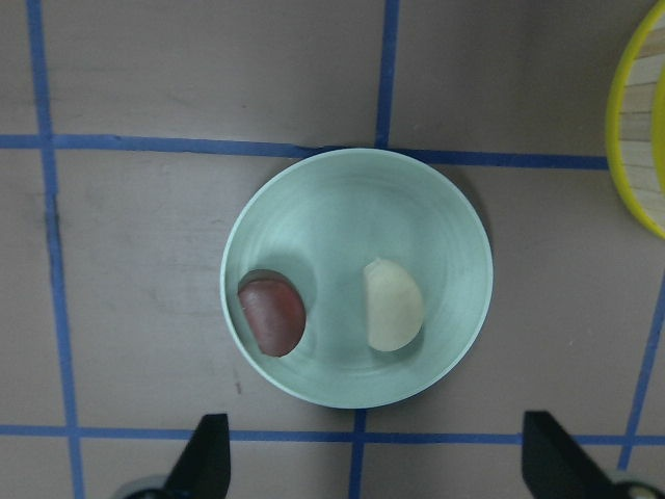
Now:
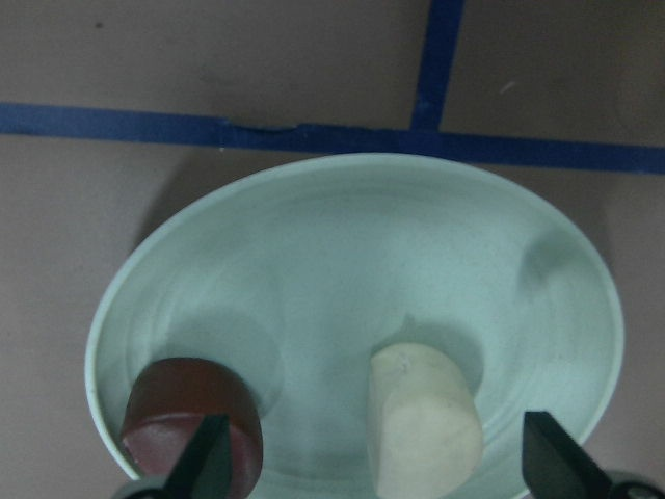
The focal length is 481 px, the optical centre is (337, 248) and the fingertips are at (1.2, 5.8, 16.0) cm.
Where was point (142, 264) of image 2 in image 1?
[252, 207]
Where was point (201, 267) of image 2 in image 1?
[277, 216]
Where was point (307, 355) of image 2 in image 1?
[329, 272]
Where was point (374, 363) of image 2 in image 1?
[364, 270]
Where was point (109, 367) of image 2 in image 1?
[231, 266]
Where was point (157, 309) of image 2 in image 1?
[254, 240]
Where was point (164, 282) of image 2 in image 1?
[259, 223]
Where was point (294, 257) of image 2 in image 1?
[322, 212]
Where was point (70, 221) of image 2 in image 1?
[219, 194]
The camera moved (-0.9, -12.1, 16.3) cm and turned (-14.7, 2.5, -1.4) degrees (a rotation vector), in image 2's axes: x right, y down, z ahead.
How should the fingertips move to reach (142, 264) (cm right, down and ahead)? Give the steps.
Match in image 1: (252, 207)
Lens distortion: small
Without the rotation = (252, 207) rotated by (14.7, -2.5, 1.4) degrees = (227, 73)
Parallax in y = 73 - 264 = -191 px
Pixels from centre = 73 - 248 = -175 px
Depth = (focal length * move down - pixels from centre * move ahead) / parallax = (481 * (-12.1) - (-175) * 16.3) / (-191) = (-5820.1 - (-2852.5)) / (-191) = -2967.6 / (-191) = 15.5 cm
Right of the camera = (x - centre x) * depth / focal length = (142 - 337) * 15.5 / 481 = -6.3 cm
Down from the camera = (y - centre y) * depth / focal length = (264 - 248) * 15.5 / 481 = 0.5 cm
Offset = (right, down, depth) - fingertips = (-6.3, 0.5, 15.5) - (1.2, 5.8, 16.0) = (-7.5, -5.3, -0.5) cm
Between the fingers? no
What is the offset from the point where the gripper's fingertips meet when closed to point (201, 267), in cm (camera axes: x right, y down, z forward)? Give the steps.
Match in image 1: (277, 216)
Lens distortion: small
Without the rotation = (277, 216) rotated by (14.7, -2.5, 1.4) degrees = (254, 84)
Parallax in y = 84 - 267 = -183 px
Pixels from centre = 84 - 248 = -164 px
Depth = (focal length * move down - pixels from centre * move ahead) / parallax = (481 * (-12.1) - (-164) * 16.3) / (-183) = (-5820.1 - (-2673.2)) / (-183) = -3146.9 / (-183) = 17.2 cm
Right of the camera = (x - centre x) * depth / focal length = (201 - 337) * 17.2 / 481 = -4.9 cm
Down from the camera = (y - centre y) * depth / focal length = (267 - 248) * 17.2 / 481 = 0.7 cm
Offset = (right, down, depth) - fingertips = (-4.9, 0.7, 17.2) - (1.2, 5.8, 16.0) = (-6.1, -5.1, 1.2) cm
Between the fingers? no
